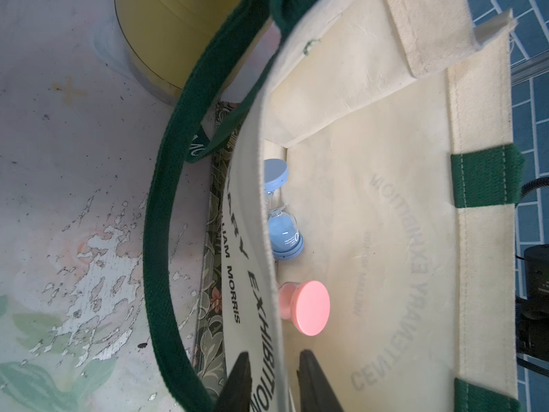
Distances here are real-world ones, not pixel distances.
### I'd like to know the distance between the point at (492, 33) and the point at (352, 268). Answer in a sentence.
The straight-line distance between the point at (492, 33) and the point at (352, 268) is 0.194 m.

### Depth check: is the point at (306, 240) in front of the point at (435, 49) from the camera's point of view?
No

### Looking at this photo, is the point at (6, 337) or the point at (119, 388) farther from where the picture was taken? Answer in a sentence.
Comparing how far the point at (6, 337) and the point at (119, 388) are from the camera, the farther is the point at (119, 388).

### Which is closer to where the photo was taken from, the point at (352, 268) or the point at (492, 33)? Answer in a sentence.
Of the point at (352, 268) and the point at (492, 33), the shallower in depth is the point at (492, 33).

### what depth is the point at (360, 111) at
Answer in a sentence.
In camera coordinates, the point at (360, 111) has a depth of 0.217 m.

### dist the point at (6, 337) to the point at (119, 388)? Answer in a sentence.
Going straight from the point at (6, 337) to the point at (119, 388) covers 0.095 m.

